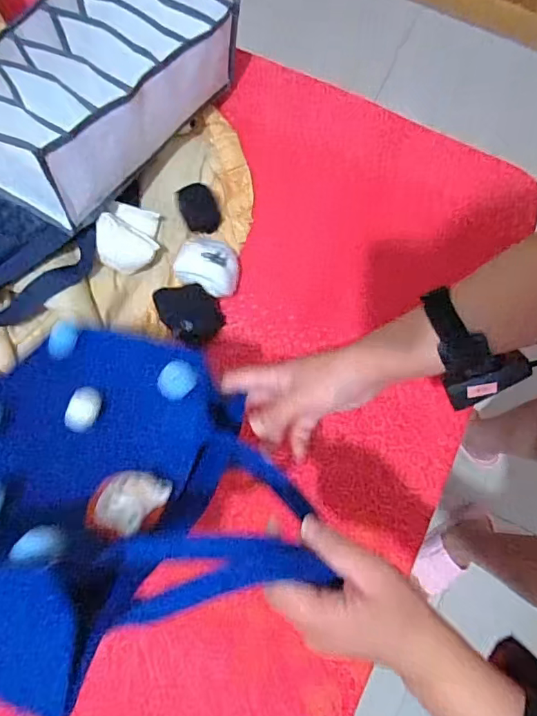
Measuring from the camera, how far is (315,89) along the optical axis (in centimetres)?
75.2

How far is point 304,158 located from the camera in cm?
74.7

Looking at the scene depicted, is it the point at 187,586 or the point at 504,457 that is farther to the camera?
the point at 504,457

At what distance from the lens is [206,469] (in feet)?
1.395

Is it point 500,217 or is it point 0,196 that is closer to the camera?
point 0,196

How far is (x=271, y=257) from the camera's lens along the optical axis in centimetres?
71.6

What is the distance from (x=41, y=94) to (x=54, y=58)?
0.147 feet

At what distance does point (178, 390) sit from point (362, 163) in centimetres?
50.0

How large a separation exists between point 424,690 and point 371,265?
52.5cm

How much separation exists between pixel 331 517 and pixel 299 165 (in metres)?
0.502

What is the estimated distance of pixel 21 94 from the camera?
1.981 feet

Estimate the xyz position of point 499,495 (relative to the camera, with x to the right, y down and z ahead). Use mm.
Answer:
(478, 285, 1041)

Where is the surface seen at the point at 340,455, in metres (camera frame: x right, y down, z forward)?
(0.092, 0.125, 0.644)

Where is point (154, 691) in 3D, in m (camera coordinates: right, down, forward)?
(-0.132, 0.388, 0.584)

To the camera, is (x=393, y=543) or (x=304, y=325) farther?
(x=304, y=325)

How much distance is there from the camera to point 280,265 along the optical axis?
713 millimetres

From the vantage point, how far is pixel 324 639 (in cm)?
29.9

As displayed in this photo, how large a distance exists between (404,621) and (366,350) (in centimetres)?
20.5

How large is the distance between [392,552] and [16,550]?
458mm

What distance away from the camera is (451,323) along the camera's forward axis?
1.284 ft

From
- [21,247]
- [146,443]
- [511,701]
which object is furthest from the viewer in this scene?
[21,247]

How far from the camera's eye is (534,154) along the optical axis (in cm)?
182.4

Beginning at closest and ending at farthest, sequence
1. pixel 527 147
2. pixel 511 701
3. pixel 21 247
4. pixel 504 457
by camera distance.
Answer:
pixel 511 701 → pixel 21 247 → pixel 504 457 → pixel 527 147
